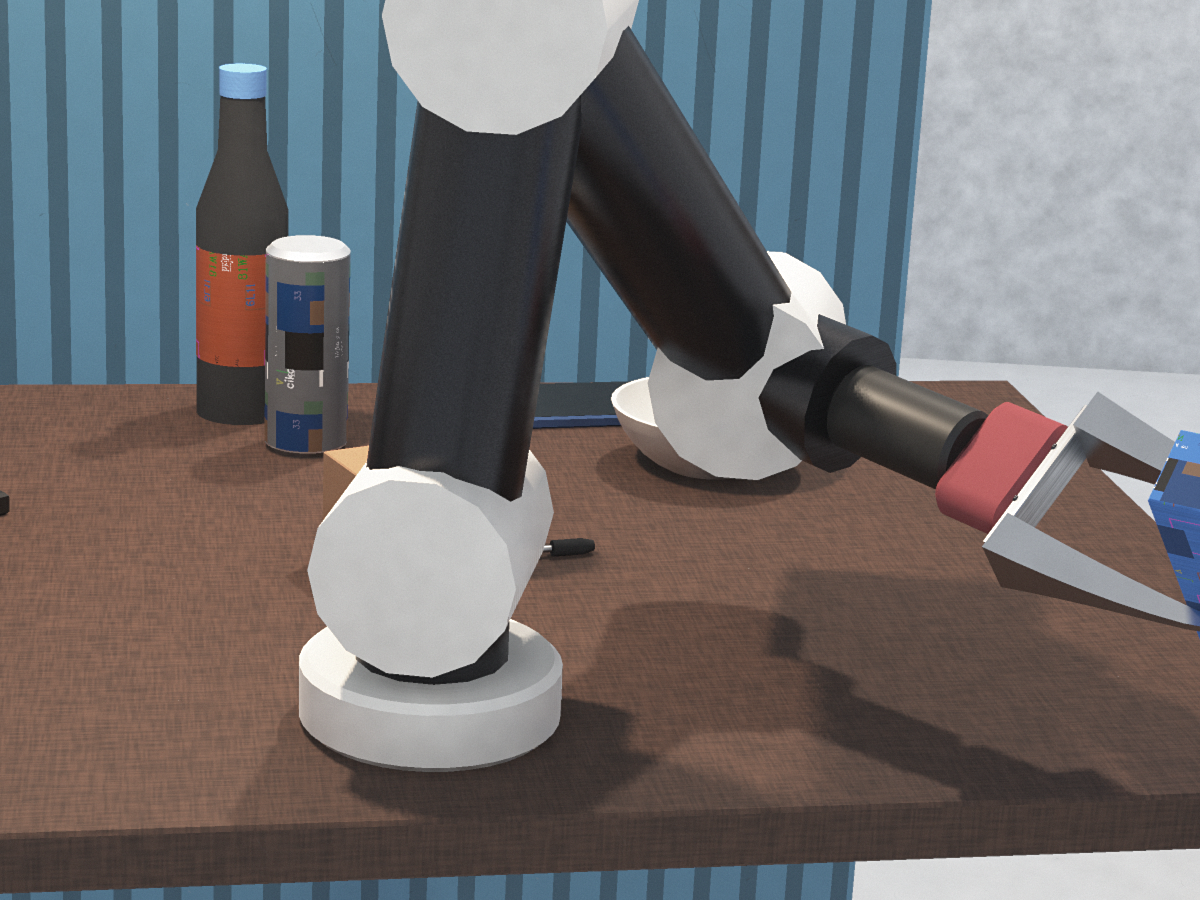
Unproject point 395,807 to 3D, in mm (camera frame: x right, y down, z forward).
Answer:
(-94, 164, 1189)

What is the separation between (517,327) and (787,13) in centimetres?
95.7

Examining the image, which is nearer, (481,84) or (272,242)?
(481,84)

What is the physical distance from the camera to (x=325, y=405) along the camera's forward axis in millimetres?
1636

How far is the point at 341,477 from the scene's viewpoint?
1.445 meters

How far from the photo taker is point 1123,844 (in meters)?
1.244

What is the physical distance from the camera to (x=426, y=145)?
1165 millimetres

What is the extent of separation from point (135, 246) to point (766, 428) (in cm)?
84.9

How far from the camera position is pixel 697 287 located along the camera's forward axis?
1283mm

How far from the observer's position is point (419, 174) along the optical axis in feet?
3.845

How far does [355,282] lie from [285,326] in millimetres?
476

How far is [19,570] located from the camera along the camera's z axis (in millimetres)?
1442

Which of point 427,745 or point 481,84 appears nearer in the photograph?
point 481,84

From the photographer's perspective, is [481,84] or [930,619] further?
[930,619]

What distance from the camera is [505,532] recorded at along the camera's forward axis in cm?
119.8

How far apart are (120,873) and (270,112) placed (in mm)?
985

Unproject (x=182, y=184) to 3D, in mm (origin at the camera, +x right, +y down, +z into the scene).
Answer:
(-329, -209, 2040)
